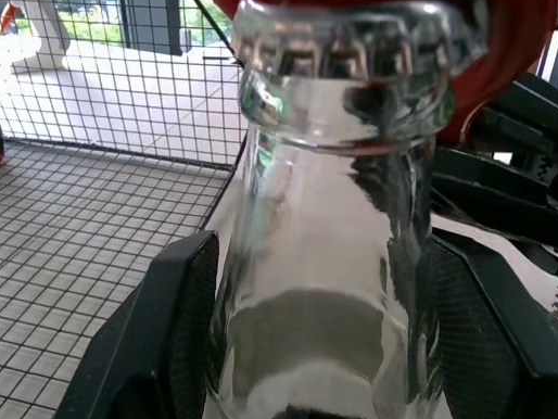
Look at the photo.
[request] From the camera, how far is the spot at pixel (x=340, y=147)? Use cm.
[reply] Around 6.6 centimeters
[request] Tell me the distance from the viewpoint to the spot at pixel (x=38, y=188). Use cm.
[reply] Around 32.3 centimeters
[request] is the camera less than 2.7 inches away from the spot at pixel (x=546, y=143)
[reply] No
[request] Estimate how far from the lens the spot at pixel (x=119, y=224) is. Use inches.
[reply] Around 11.5 inches
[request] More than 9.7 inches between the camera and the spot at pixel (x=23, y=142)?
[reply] Yes
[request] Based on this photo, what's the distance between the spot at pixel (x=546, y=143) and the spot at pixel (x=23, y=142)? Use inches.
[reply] Around 15.9 inches
